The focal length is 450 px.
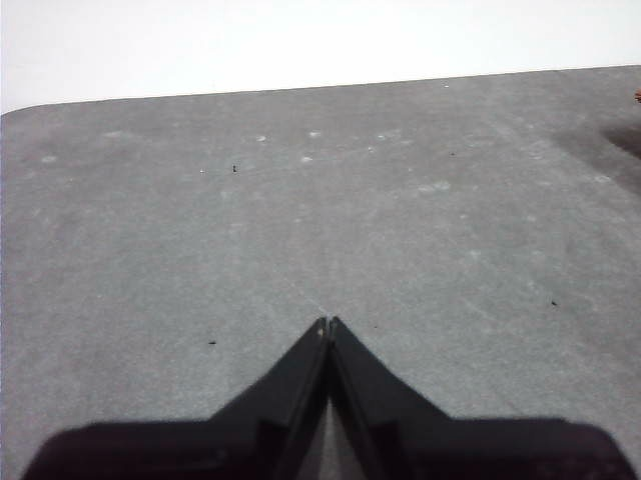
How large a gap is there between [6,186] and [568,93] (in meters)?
0.705

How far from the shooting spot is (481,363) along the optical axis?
25.6 centimetres

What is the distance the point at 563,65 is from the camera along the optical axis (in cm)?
73.8

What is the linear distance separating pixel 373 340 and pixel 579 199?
9.99 inches

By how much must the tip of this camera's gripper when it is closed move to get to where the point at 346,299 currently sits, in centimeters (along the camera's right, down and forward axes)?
(1.2, 1.3, 17.0)

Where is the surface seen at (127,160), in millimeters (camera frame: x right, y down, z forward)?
(-219, -88, 500)

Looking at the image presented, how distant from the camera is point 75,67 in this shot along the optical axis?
2.141ft

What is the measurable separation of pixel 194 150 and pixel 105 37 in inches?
10.55

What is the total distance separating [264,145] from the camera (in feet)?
1.722

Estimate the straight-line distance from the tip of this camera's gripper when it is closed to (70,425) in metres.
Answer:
0.176

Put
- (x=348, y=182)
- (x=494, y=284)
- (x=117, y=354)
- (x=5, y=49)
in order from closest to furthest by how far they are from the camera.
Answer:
(x=117, y=354) → (x=494, y=284) → (x=348, y=182) → (x=5, y=49)

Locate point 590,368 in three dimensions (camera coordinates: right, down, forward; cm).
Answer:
(14.4, 7.0, 25.1)

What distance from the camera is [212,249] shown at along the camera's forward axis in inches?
13.97

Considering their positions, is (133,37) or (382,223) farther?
(133,37)

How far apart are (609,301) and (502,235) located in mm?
90

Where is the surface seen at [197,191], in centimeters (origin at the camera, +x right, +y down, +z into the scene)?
(-12.5, -4.7, 43.6)

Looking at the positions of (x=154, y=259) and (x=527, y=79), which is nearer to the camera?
(x=154, y=259)

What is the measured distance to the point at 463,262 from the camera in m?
0.333

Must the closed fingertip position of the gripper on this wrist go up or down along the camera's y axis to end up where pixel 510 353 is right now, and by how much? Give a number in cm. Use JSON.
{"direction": "down", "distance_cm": 3.8}

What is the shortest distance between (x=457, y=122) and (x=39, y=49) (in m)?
0.579

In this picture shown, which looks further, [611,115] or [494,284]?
[611,115]

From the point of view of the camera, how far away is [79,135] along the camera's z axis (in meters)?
0.569

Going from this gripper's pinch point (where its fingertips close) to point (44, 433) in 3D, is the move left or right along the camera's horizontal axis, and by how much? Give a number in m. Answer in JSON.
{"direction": "left", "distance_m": 0.142}

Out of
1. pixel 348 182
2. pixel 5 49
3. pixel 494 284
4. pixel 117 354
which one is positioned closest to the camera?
pixel 117 354

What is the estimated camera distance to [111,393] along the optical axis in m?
0.247

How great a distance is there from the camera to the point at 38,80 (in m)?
0.656

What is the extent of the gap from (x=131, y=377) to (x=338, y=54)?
574mm
